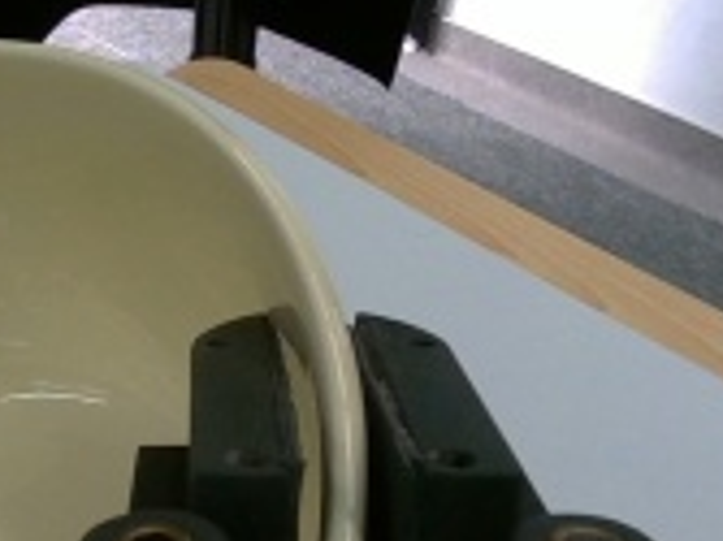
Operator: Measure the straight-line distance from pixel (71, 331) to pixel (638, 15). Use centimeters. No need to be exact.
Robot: 178 cm
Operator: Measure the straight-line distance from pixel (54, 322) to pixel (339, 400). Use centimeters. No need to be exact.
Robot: 10 cm
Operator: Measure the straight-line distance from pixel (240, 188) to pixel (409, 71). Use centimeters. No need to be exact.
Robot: 199 cm
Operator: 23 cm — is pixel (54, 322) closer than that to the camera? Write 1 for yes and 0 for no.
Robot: 1
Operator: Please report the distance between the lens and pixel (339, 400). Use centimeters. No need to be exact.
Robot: 9 cm
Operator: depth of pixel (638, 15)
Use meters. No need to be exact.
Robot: 1.81 m
